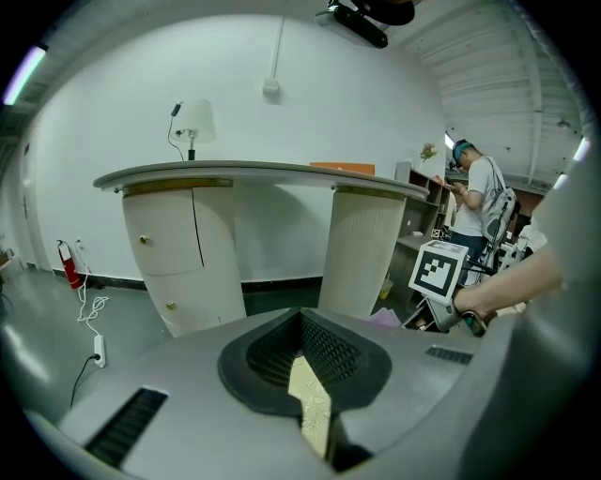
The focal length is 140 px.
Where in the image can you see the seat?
(315, 412)

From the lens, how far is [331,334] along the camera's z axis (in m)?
0.068

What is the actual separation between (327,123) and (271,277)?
1088 millimetres

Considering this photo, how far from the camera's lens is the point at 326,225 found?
94.4cm

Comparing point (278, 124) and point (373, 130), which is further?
point (373, 130)

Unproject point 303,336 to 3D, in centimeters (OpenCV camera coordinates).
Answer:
(0.4, 7.1, 9.3)

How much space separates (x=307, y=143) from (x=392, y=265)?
1101mm

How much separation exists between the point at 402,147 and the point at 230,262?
144.9 cm

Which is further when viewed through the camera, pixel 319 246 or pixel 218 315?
pixel 319 246

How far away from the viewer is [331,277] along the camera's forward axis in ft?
1.919

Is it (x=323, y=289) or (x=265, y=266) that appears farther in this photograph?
(x=265, y=266)

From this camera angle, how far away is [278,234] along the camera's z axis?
34.79 inches

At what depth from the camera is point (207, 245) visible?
373mm

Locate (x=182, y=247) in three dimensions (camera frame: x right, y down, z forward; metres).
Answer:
(-0.307, 0.017, 0.316)

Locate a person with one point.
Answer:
[484, 206]

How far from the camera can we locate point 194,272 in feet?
1.165

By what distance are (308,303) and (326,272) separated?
40.9 cm

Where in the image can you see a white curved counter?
[263, 177]

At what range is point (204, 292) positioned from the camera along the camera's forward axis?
392 millimetres

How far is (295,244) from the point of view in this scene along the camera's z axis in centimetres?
93.4
